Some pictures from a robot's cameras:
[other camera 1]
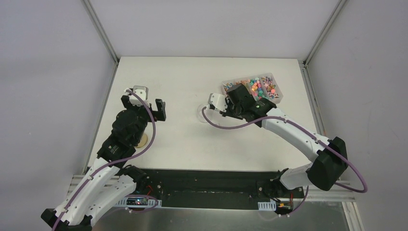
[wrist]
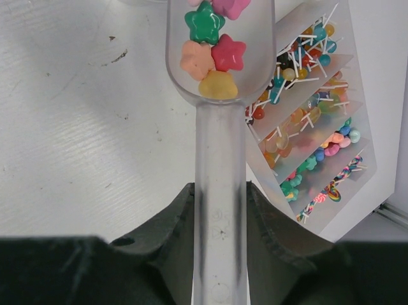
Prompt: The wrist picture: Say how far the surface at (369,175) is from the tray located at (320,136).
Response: 154 millimetres

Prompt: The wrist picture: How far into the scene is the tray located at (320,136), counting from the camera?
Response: 354 millimetres

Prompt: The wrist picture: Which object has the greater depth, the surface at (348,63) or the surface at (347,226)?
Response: The surface at (347,226)

